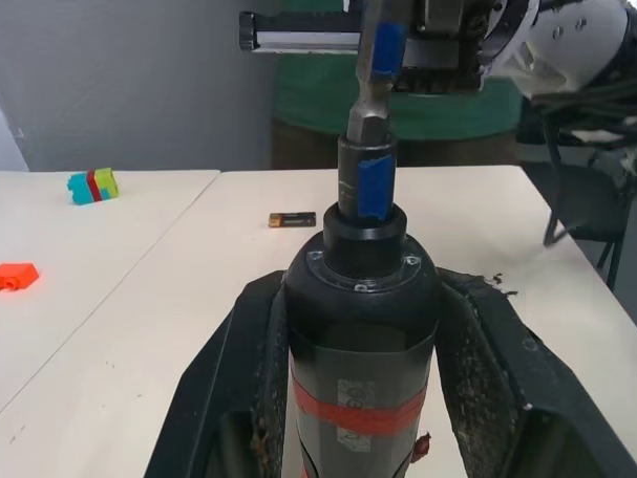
is the small battery at (x=291, y=218) behind pixel (x=397, y=373) depth-wise
1) Yes 2) No
1)
is pixel (x=303, y=216) behind pixel (x=499, y=373) depth-wise
1) No 2) Yes
2)
What's the straight distance from pixel (x=300, y=345) over to the small battery at (x=291, y=218)?
1) 36 centimetres 2) 78 centimetres
1)
How much distance separates the camera from pixel (x=322, y=333)?
1) 8 centimetres 2) 31 centimetres 3) 60 centimetres 4) 16 centimetres
1)
what is distance of pixel (x=387, y=158) to the camera
1) 7 centimetres 2) 11 centimetres 3) 5 centimetres
1)
